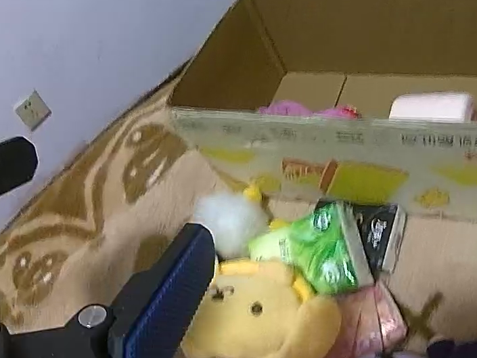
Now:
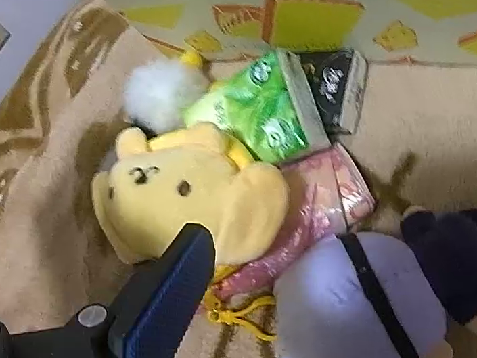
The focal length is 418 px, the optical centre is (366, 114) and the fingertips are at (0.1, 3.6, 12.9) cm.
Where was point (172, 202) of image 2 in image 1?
[245, 317]
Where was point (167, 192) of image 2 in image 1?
[241, 309]
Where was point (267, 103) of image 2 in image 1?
[326, 247]
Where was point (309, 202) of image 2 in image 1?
[354, 327]
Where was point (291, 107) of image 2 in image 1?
[346, 252]
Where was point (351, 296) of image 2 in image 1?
out of view
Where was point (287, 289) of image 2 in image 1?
out of view
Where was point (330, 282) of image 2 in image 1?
out of view
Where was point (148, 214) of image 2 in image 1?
[221, 324]
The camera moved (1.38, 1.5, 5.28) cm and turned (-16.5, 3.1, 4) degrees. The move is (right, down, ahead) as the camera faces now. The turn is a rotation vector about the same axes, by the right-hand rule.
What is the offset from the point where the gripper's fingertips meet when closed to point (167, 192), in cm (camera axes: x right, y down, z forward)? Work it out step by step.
In image 1: (241, 309)
Lens distortion: too large to triangulate
Estimated depth ≈ 16.5 cm
Right of the camera ≈ -8.7 cm
Down from the camera ≈ 3.4 cm
From the fingertips = (right, down, depth) - fingertips = (-8.7, 3.4, 16.5) - (0.1, 3.6, 12.9) = (-8.8, -0.2, 3.6) cm
Between the fingers? no
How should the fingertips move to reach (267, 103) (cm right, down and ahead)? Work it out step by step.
In image 1: (326, 247)
Lens distortion: small
Without the rotation = (326, 247) rotated by (16.5, -3.1, -4) degrees = (310, 126)
Parallax in x = 310 - 267 = 43 px
Pixels from centre = 310 - 366 = -56 px
Depth = (focal length * move right - pixels from centre * move ahead) / parallax = (418 * 1.38 - (-56) * 5.28) / 43 = (576.84 - (-295.68)) / 43 = 872.52 / 43 = 20.3 cm
Right of the camera = (x - centre x) * depth / focal length = (267 - 366) * 20.3 / 418 = -4.8 cm
Down from the camera = (y - centre y) * depth / focal length = (103 - 114) * 20.3 / 418 = -0.5 cm
From the fingertips = (right, down, depth) - fingertips = (-4.8, -0.5, 20.3) - (0.1, 3.6, 12.9) = (-4.9, -4.1, 7.4) cm
Between the fingers? no
